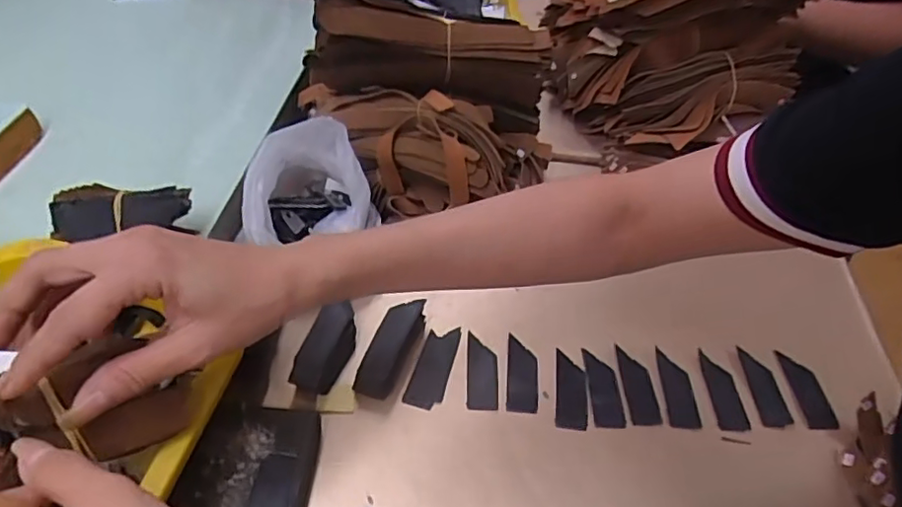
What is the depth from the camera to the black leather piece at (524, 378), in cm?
45.0
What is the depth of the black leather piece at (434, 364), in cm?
45.3
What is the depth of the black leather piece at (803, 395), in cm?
45.7
